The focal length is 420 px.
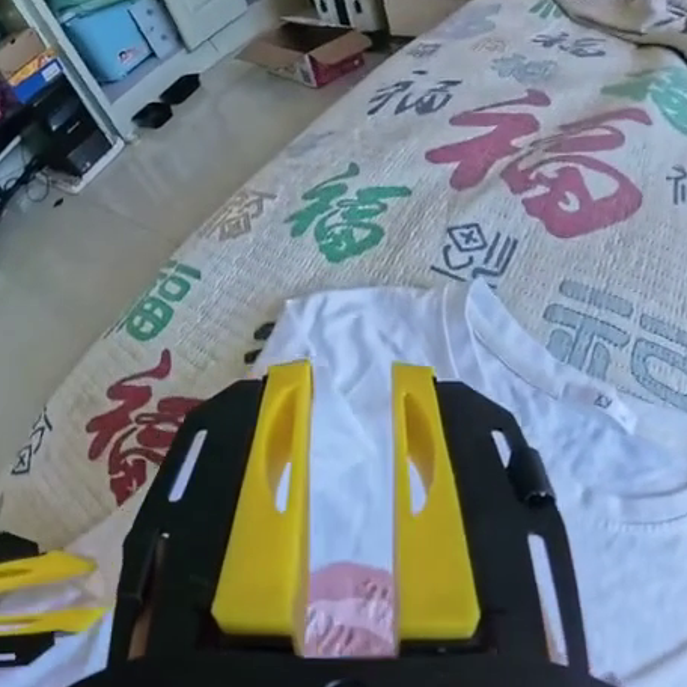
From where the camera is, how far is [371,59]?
1.331 metres

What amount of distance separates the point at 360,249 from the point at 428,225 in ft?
0.191

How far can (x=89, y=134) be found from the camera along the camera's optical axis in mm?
1341

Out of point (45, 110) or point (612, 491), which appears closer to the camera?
point (612, 491)

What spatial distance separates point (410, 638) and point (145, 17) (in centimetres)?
208.5

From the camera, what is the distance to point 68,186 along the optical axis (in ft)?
4.648

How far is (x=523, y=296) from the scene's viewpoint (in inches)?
11.07

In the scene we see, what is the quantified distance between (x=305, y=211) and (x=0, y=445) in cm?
113.5

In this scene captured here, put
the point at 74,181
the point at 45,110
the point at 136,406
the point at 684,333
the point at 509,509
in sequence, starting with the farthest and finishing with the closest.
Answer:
the point at 74,181 > the point at 45,110 > the point at 136,406 > the point at 684,333 > the point at 509,509

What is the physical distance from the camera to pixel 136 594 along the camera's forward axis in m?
0.058

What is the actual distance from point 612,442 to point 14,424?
129.9 cm

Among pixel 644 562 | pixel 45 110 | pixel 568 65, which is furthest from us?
pixel 45 110

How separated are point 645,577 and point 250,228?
40.8 centimetres

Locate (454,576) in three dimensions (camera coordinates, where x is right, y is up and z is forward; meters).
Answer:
(0.018, -0.038, 0.061)

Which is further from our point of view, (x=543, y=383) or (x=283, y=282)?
(x=283, y=282)

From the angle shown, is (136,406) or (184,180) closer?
(136,406)

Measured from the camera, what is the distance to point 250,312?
0.335 metres

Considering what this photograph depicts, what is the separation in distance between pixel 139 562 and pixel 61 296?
1370mm

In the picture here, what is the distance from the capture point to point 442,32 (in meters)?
0.544

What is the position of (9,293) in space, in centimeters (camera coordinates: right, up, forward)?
(-118.1, 19.7, 122.8)

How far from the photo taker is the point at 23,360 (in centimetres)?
104.8

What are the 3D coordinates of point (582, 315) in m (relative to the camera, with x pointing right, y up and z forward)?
(0.164, 0.021, 0.264)

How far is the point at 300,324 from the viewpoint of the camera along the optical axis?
31.2cm
